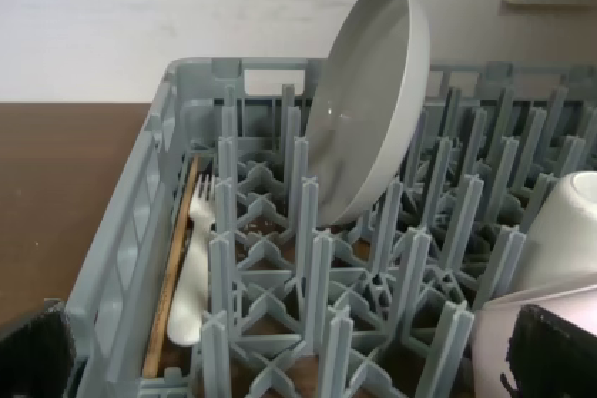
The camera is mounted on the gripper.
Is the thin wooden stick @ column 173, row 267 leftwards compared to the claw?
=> Yep
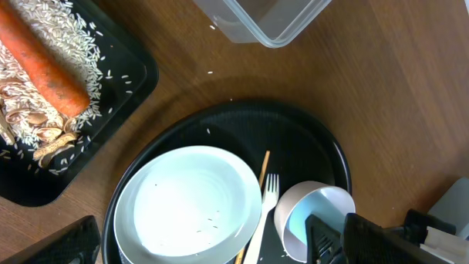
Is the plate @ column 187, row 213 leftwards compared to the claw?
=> Yep
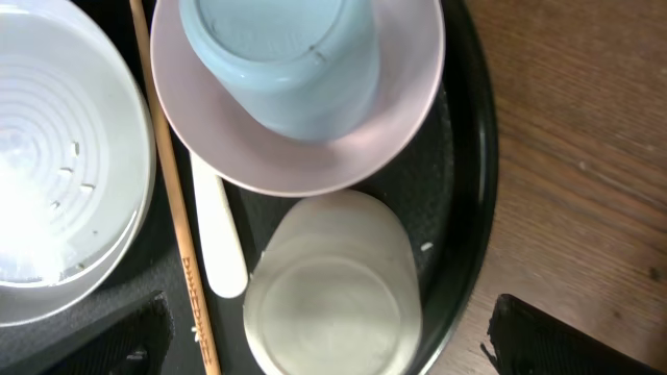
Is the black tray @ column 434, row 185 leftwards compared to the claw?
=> Nope
